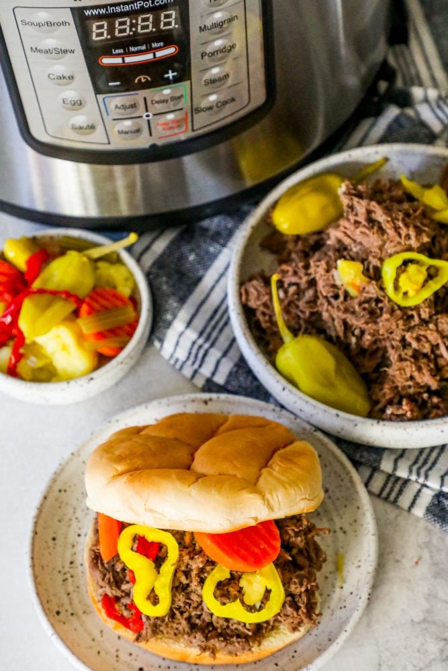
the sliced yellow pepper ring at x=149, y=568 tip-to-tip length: 1.7in
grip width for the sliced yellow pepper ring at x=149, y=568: 0.9in
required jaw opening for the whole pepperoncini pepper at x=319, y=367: 1.1in
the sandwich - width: 4.3in
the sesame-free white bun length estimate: 4.2in
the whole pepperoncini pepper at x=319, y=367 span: 3.2in
